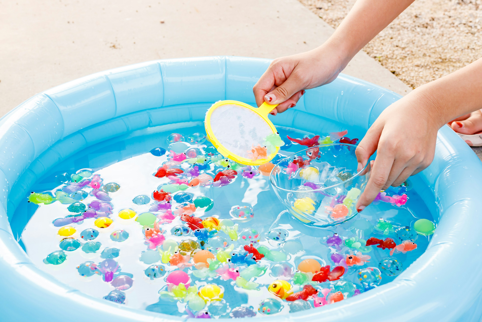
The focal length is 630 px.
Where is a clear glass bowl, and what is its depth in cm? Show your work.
Location: (320, 184)
Opposite edges: (274, 189), (368, 178)
Apparent size = √((368 - 274)² + (189 - 178)²) = 95 px
True size ≈ 12.9 cm
Depth = focal length · true size / apparent size = 630 · 12.9 / 95 = 85.5 cm
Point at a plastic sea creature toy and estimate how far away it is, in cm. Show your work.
Location: (306, 141)
Opposite edges: (286, 136), (317, 141)
Apparent size = √((317 - 286)² + (141 - 136)²) = 31 px
True size ≈ 4.9 cm
Depth = focal length · true size / apparent size = 630 · 4.9 / 31 = 99.6 cm
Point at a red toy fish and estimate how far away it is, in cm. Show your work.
Location: (328, 274)
Opposite edges: (311, 278), (344, 270)
Apparent size = √((344 - 311)² + (278 - 270)²) = 34 px
True size ≈ 4.1 cm
Depth = focal length · true size / apparent size = 630 · 4.1 / 34 = 76.0 cm
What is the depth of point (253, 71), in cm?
103.9
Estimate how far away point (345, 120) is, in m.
1.005
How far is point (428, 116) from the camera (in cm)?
71.6
